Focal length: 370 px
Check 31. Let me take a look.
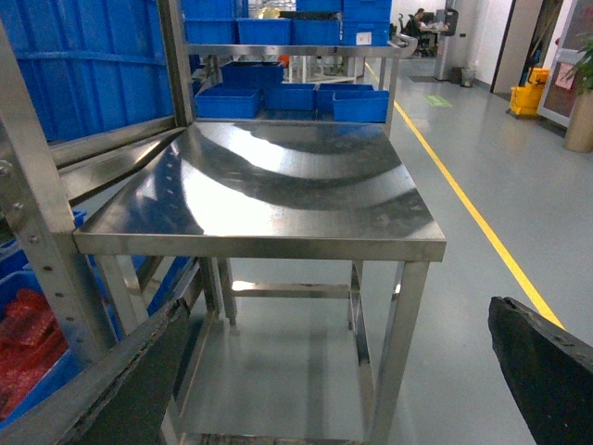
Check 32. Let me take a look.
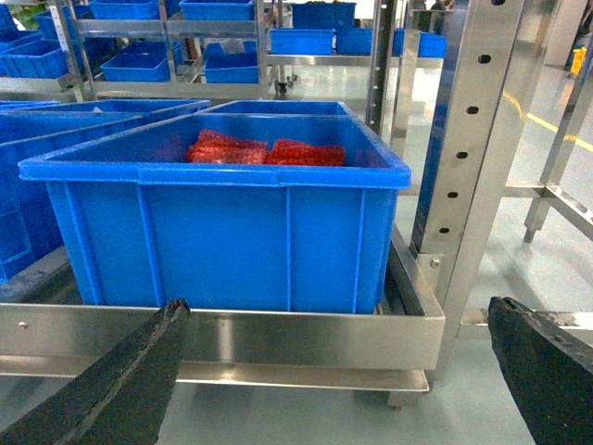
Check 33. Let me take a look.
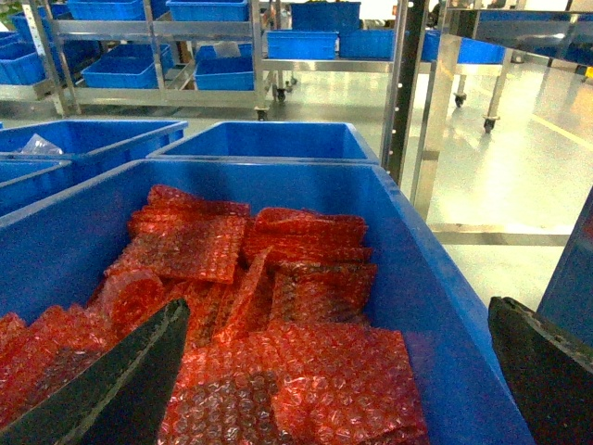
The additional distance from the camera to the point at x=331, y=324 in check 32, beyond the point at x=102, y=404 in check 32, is 30.7 cm.
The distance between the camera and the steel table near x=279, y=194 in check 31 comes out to 66.1 cm.
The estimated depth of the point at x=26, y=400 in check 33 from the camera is 21.1 cm.
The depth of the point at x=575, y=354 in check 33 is 7.7 cm.
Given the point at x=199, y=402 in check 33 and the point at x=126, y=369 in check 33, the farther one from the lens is the point at x=199, y=402 in check 33.
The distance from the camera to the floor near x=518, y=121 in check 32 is 41.6 cm.
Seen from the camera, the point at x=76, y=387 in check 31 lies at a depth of 6.6 cm.
